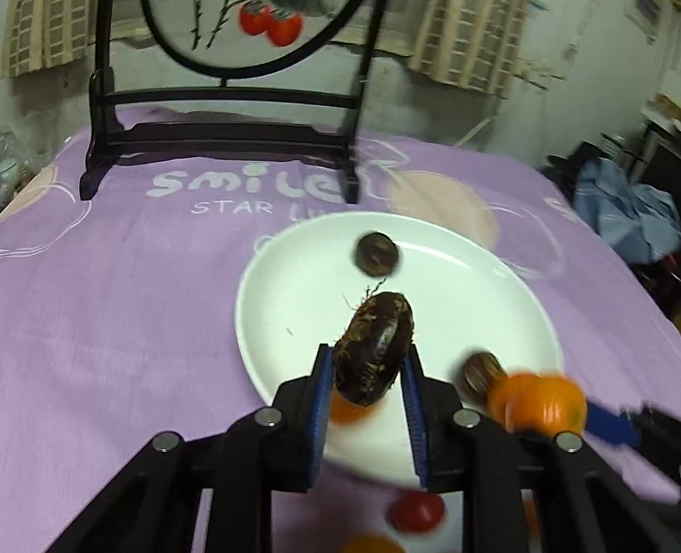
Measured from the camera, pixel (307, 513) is 0.16 meters away.
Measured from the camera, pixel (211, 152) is 0.41 meters away.
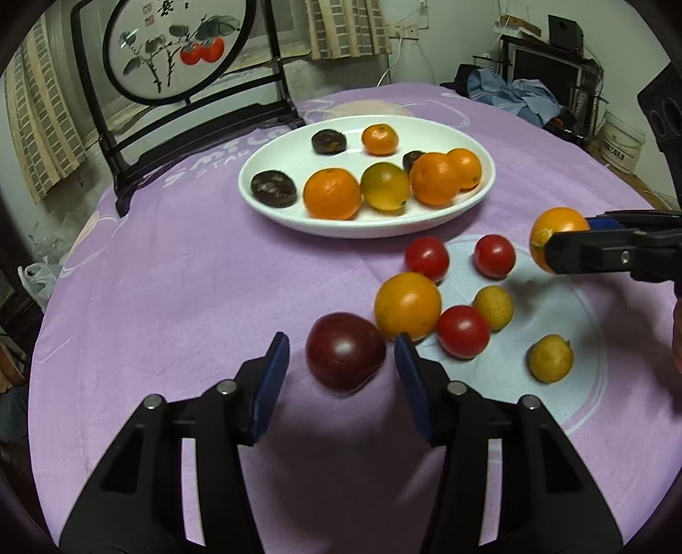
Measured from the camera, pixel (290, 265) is 0.19 meters away.
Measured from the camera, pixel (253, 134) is 0.41 meters away.
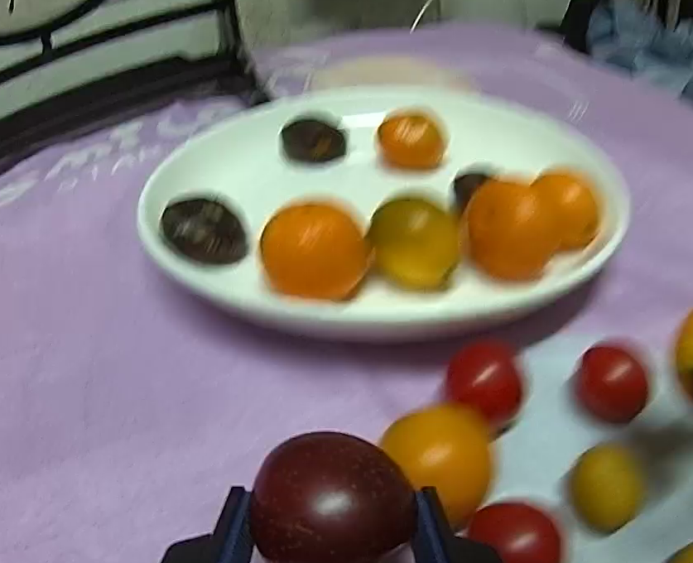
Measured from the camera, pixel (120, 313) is 0.23 meters away.
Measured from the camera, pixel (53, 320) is 0.23 meters away.
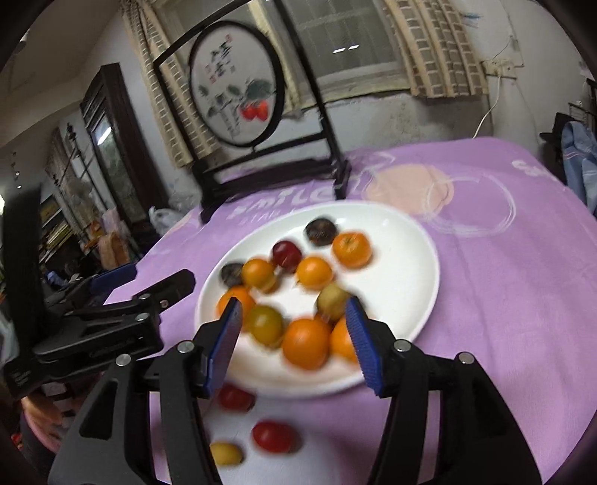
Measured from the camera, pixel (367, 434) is 0.11 meters away.
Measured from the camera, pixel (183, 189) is 1.44 meters away.
